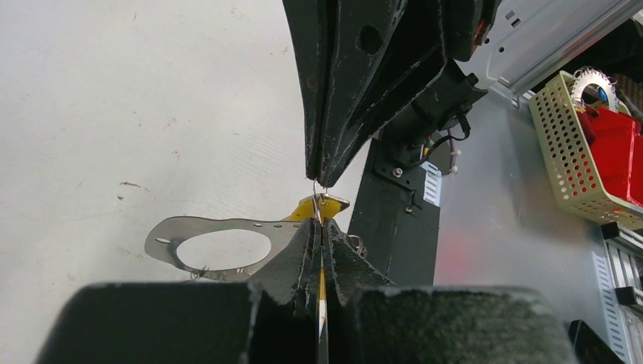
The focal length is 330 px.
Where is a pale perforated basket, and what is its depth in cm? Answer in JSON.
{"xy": [583, 199], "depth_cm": 56.7}
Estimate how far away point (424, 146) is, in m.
0.498
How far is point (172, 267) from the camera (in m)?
0.303
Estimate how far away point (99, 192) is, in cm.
30.6
